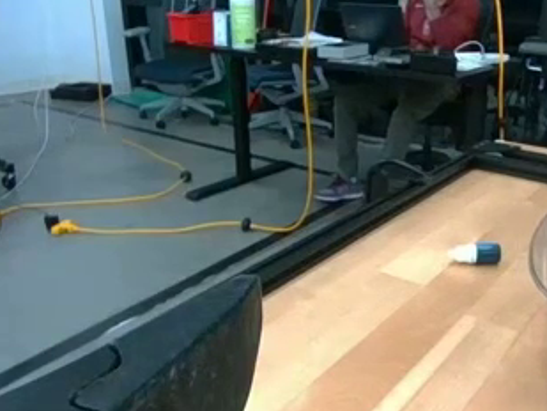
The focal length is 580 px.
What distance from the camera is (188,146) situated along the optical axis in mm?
4028

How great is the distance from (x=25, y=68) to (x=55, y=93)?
277 millimetres

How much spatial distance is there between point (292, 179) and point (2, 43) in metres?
2.61

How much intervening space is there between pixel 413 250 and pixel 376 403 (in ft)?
0.74

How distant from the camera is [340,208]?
294.6 centimetres

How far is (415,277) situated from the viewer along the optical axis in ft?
1.66

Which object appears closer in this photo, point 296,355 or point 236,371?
point 236,371

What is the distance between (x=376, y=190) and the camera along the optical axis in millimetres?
719

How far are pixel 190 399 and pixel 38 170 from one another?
3.74 metres

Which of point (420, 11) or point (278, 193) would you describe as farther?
point (278, 193)

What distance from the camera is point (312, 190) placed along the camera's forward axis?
10.352ft

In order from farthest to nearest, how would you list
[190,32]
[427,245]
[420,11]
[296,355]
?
[190,32] > [420,11] > [427,245] > [296,355]

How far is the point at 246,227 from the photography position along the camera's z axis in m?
2.75

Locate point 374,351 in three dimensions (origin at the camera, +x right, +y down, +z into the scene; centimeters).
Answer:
(7.3, 10.6, 40.8)

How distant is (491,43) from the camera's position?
2.44 metres

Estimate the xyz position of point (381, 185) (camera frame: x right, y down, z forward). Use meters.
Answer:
(0.137, -0.026, 0.716)

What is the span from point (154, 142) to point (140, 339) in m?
4.14

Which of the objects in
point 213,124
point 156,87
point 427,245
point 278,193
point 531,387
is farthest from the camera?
point 156,87

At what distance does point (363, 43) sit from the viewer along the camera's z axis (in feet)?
8.43

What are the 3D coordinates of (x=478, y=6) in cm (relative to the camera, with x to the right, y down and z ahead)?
(88.4, -86.5, 235.9)

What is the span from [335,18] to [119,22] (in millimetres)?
2392

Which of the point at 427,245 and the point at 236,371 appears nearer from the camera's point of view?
the point at 236,371

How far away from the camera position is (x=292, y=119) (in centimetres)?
381.3
